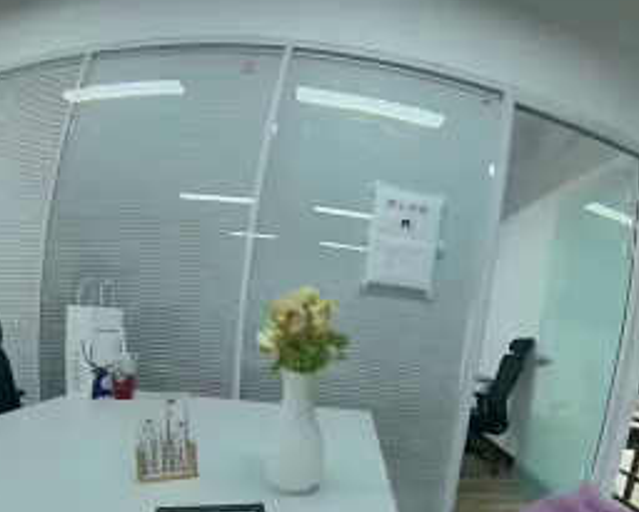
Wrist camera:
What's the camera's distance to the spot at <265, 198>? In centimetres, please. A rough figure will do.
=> About 188 cm.
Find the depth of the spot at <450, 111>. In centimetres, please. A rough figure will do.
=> The camera is 195 cm from the spot at <450, 111>.
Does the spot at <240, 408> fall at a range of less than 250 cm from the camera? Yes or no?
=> yes
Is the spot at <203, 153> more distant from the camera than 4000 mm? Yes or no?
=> no
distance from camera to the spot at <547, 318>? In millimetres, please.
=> 2396 mm, roughly.
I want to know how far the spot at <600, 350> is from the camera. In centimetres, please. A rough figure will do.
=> Maybe 177 cm.
